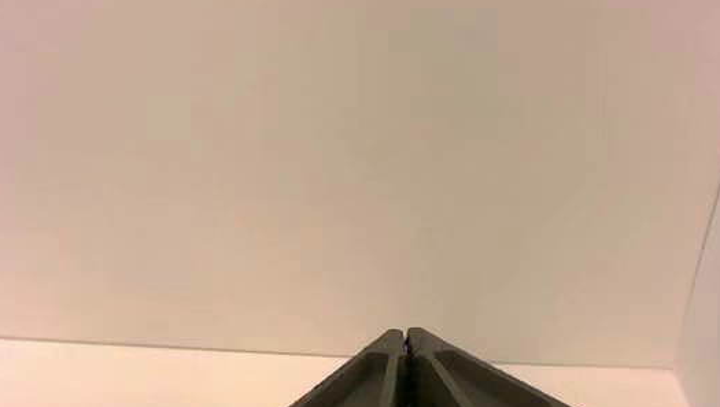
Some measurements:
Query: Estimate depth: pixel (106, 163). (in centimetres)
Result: Around 60.5 centimetres.
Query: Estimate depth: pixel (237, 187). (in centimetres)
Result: Around 60.0 centimetres.
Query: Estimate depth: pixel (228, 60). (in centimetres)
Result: Around 55.0 centimetres.
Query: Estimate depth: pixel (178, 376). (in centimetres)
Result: Around 65.0 centimetres.
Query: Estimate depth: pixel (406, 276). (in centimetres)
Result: Around 62.2 centimetres.
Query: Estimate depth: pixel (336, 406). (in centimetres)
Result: Around 9.1 centimetres.
